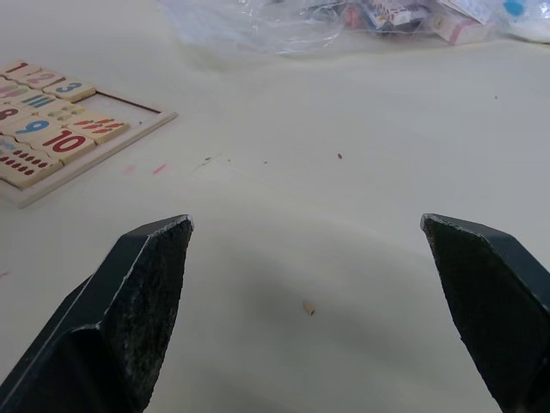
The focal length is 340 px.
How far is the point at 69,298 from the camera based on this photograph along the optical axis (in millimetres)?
60

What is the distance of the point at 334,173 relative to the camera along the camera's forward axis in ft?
0.701

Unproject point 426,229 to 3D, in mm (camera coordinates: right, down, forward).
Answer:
(45, 7, 99)

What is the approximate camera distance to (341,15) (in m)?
0.429

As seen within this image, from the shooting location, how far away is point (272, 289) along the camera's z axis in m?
0.148

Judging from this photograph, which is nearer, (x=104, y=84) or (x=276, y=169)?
(x=276, y=169)

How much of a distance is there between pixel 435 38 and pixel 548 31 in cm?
13.2

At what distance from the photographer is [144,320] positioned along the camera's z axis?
0.223 ft

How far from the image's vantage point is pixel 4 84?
11.26 inches

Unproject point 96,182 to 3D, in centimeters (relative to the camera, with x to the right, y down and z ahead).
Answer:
(-10.9, -1.4, 20.3)

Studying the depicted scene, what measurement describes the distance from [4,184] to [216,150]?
127mm

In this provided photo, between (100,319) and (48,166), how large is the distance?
0.620 feet

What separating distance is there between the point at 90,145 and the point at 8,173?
0.160 feet

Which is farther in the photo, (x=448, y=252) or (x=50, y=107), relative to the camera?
(x=50, y=107)

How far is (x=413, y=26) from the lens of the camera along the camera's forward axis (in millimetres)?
400

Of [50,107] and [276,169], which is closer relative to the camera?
[276,169]

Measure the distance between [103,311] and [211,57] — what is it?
13.73 inches

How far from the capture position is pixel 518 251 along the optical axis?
0.069m

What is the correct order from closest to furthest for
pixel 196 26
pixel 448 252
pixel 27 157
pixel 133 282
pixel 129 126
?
pixel 133 282 → pixel 448 252 → pixel 27 157 → pixel 129 126 → pixel 196 26

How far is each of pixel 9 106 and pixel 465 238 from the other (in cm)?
32.3

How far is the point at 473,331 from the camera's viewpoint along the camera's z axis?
7.8 cm

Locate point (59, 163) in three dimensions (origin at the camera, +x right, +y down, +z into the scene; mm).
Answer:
(-136, -27, 208)

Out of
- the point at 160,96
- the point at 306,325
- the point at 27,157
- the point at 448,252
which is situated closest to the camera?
the point at 448,252
